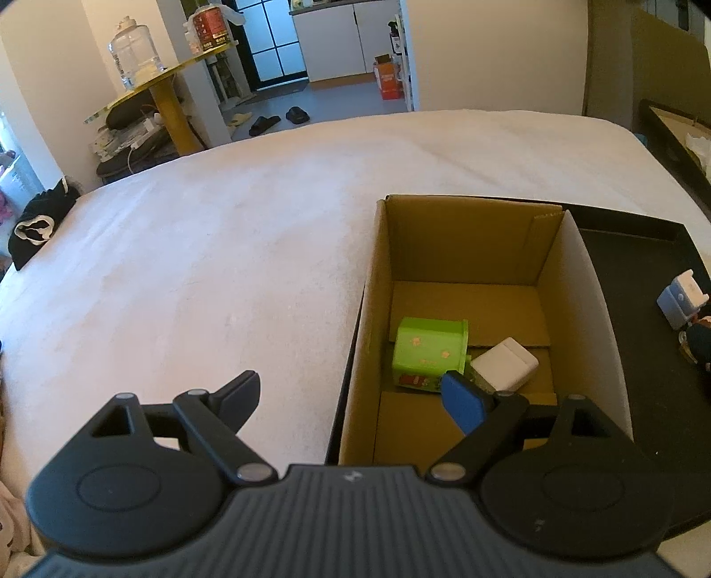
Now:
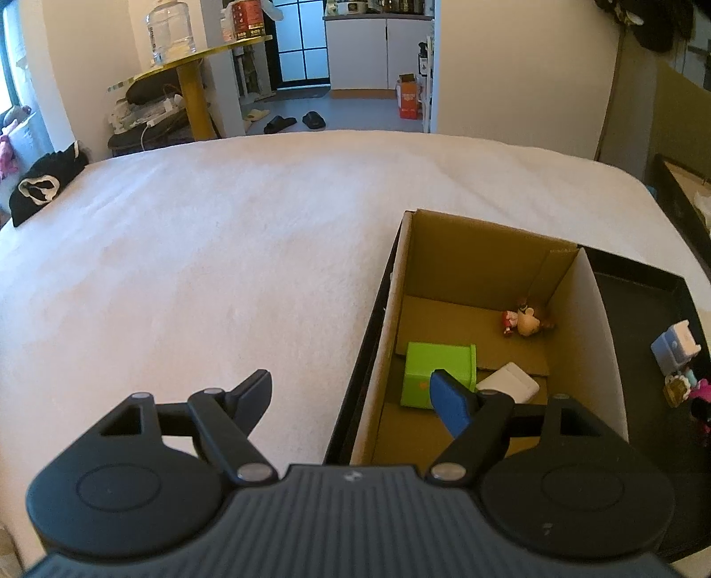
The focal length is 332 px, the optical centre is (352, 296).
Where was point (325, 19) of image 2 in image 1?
[292, 14]
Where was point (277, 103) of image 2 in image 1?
[260, 104]
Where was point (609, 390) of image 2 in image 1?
[607, 356]
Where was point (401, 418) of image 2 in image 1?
[400, 405]
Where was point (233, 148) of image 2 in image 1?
[217, 157]
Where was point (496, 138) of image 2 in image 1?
[481, 106]
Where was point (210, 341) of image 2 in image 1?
[213, 352]
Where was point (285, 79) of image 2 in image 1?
[262, 79]
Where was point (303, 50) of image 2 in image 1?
[276, 47]
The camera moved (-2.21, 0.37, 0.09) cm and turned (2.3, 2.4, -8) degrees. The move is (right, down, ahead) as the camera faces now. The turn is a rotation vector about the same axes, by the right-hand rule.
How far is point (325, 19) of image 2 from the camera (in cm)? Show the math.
Same point in image 1: (292, 14)
Lens distortion: too large to triangulate
Depth by eye ≈ 187.2 cm
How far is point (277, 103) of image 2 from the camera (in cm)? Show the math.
Same point in image 1: (260, 104)
Lens distortion: too large to triangulate
Depth by eye ≈ 243.1 cm
